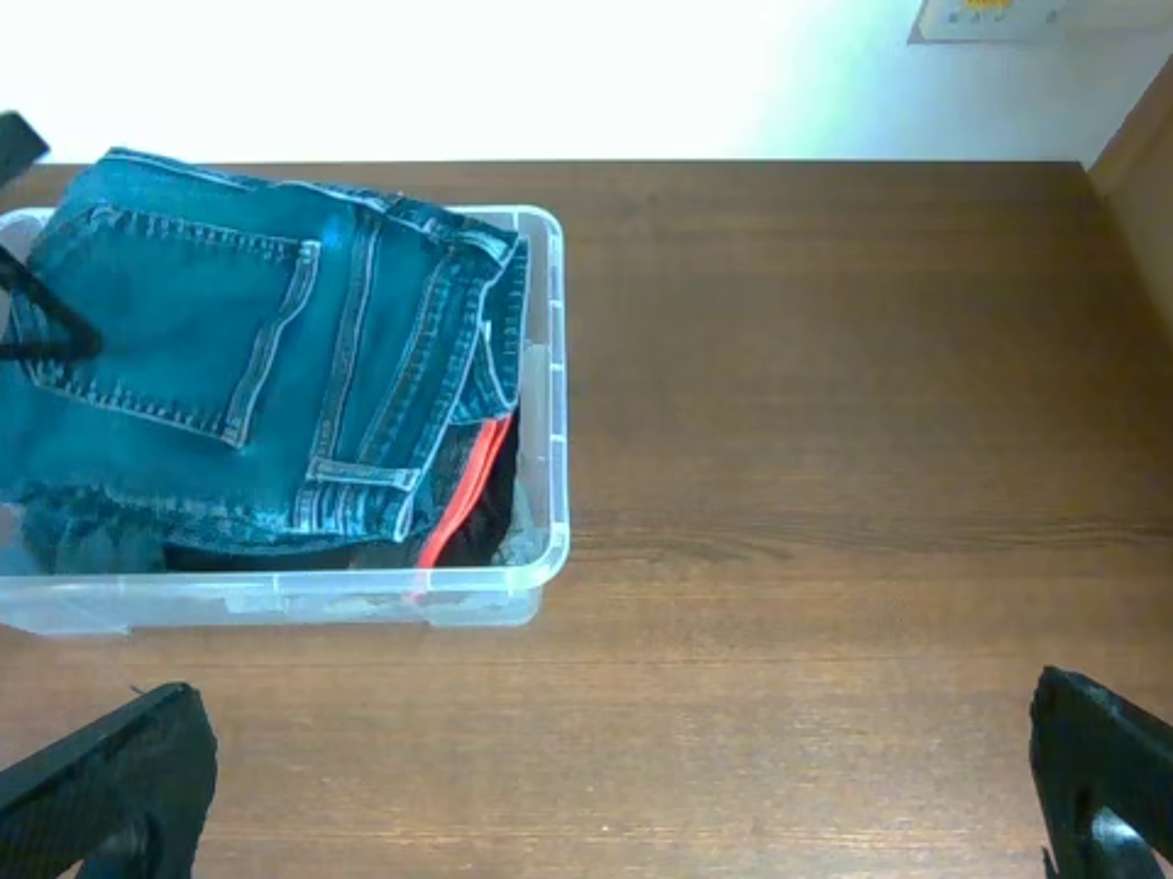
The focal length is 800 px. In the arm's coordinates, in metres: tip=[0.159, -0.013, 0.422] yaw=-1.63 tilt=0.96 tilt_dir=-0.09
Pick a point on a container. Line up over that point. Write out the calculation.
Container: pixel (548, 528)
Going straight down, the gripper lands at: (558, 869)
Offset right in the picture ≈ -0.011 m
Offset up in the picture ≈ 0.163 m
Picture right, in the arm's axes = (cos(yaw), sin(yaw)) = (cos(-1.63), sin(-1.63)) = (-0.059, -0.998)
Picture up, in the arm's axes = (-sin(yaw), cos(yaw)) = (0.998, -0.059)
Move = offset right * picture right + offset up * picture up = -0.011 * (-0.059, -0.998) + 0.163 * (0.998, -0.059) = (0.163, 0.001) m
Target = tip + move = (0.159, -0.013) + (0.163, 0.001) = (0.322, -0.012) m
Distance to move = sqrt(0.163^2 + 0.001^2) = 0.163 m
Lined up already (within 0.02 m)? 0.163 >= 0.02, so no
